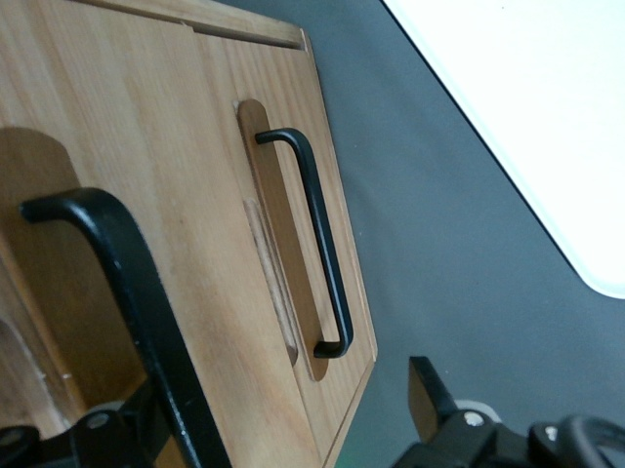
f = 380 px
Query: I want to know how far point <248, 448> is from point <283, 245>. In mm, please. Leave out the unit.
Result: 124
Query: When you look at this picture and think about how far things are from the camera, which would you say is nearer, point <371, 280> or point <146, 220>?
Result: point <146, 220>
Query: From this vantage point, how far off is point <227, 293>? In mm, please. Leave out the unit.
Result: 200
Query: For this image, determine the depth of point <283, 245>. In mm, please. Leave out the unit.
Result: 260
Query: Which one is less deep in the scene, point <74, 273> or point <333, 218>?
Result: point <74, 273>
